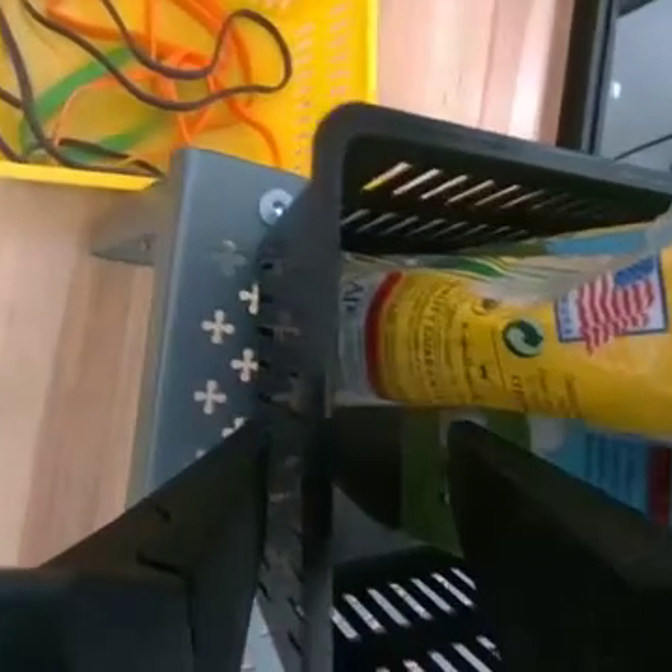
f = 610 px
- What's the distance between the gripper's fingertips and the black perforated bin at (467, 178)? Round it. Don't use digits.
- Two inches.
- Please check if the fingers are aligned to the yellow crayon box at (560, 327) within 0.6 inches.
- Nope.
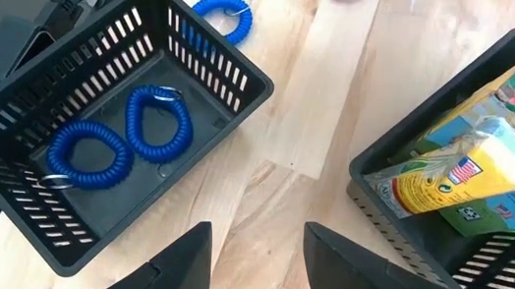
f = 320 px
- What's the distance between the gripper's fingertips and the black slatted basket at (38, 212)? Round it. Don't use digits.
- Five inches.
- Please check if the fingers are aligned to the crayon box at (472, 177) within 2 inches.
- Nope.
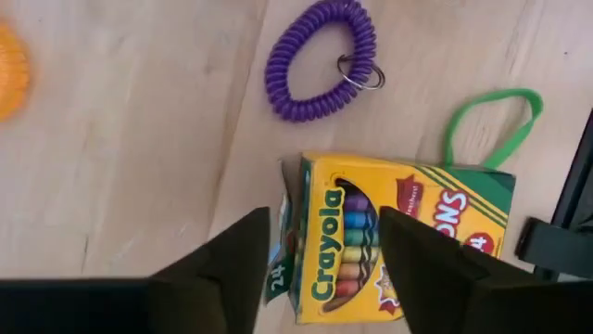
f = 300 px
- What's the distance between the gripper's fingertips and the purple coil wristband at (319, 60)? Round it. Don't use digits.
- Three inches.
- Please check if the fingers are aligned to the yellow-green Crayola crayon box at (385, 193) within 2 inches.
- Yep.
